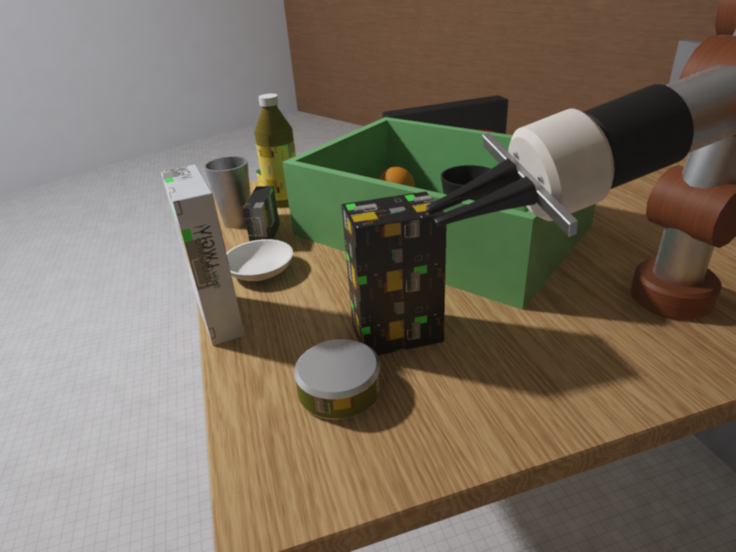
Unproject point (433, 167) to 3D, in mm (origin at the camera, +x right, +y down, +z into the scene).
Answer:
(113, -189, 910)

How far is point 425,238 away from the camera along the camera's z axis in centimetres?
51.0

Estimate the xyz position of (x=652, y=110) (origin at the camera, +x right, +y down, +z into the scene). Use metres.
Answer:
(0.191, -0.112, 0.353)

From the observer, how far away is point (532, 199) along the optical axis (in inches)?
14.30

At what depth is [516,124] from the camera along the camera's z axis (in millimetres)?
3095

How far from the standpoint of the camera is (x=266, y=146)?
865mm

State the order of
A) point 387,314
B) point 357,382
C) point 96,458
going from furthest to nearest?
point 96,458 > point 387,314 > point 357,382

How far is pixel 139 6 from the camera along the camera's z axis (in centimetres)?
339.7

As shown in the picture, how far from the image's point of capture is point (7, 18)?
9.670 feet

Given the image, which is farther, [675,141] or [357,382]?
[357,382]

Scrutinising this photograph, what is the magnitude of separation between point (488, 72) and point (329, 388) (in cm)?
300.3

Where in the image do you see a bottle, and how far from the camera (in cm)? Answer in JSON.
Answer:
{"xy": [274, 146], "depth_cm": 86.4}

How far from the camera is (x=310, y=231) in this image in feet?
2.63

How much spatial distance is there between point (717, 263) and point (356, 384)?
20.66 inches

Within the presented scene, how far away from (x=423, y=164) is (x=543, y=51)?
7.526 feet

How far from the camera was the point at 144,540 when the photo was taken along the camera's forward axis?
4.060ft

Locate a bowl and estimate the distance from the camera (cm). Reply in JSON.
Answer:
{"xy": [259, 259], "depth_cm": 76.1}

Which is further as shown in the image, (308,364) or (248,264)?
(248,264)

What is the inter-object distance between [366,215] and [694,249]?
35.8 cm
